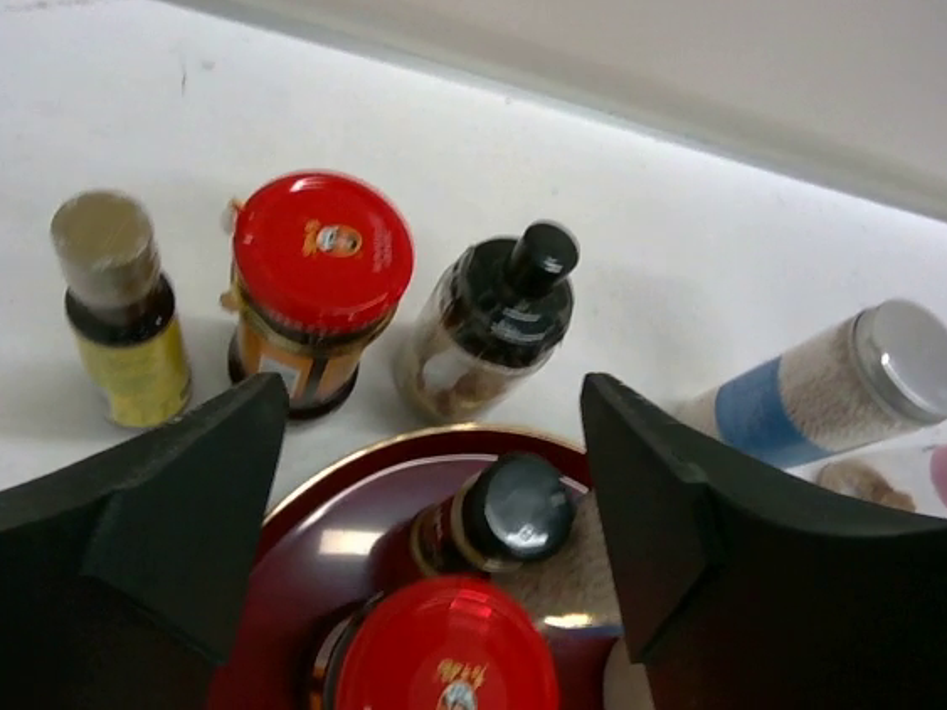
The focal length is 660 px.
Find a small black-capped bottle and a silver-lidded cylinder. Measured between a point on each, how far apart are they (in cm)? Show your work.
Small black-capped bottle: pixel (118, 298), depth: about 20.9 cm
Silver-lidded cylinder: pixel (103, 231), depth: about 19.5 cm
Difference in the image plane: about 2.0 cm
Depth difference = 20.9 - 19.5 = 1.4 cm
Straight-line distance = sqrt(difference in the image plane^2 + depth difference^2) = sqrt(2.0^2 + 1.4^2) = 2.4 cm
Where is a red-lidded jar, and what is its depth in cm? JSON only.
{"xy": [320, 243], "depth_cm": 23.6}
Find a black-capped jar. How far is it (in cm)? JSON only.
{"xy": [507, 520], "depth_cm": 24.2}
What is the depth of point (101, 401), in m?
0.286
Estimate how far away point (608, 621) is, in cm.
25.3
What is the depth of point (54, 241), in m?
0.191
